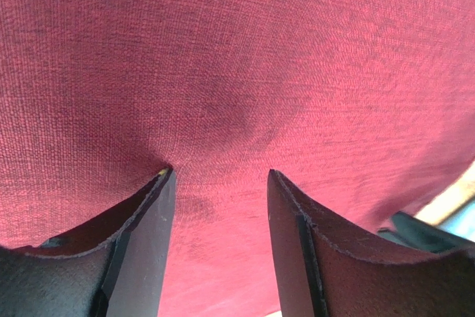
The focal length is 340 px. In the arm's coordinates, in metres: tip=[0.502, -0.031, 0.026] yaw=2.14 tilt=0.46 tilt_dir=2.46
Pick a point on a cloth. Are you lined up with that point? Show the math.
Cloth: pixel (334, 62)
Spot straight below the gripper: (210, 159)
Gap right in the image: about 0.059 m
Gap up in the image: about 0.037 m
Image right, in the arm's axes = (cos(yaw), sin(yaw)) = (cos(2.14), sin(2.14)) = (-0.539, 0.842)
Image up, in the arm's axes = (-sin(yaw), cos(yaw)) = (-0.842, -0.539)
Move = gap right * image right + gap up * image up = 0.059 * (-0.539, 0.842) + 0.037 * (-0.842, -0.539) = (-0.063, 0.030) m
Goal = tip + move = (0.502, -0.031) + (-0.063, 0.030) = (0.439, -0.001) m
Length of the move = sqrt((-0.063)^2 + 0.030^2) = 0.070 m
Lined up (within 0.02 m)? 0.070 >= 0.02, so no
